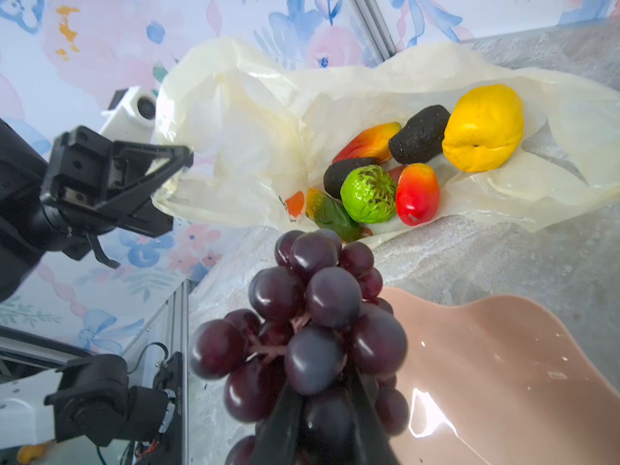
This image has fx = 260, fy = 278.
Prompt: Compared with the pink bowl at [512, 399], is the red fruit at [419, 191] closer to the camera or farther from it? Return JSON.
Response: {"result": "farther"}

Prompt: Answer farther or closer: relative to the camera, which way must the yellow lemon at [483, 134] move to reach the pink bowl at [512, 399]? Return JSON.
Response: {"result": "closer"}

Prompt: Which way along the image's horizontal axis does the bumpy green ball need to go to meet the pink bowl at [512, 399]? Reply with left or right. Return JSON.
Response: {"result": "right"}

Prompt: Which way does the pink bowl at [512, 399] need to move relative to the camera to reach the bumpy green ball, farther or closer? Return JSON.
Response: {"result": "farther"}

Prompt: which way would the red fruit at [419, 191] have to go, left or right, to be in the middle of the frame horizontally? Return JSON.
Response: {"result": "left"}

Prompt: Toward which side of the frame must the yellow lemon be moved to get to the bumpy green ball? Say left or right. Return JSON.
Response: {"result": "left"}

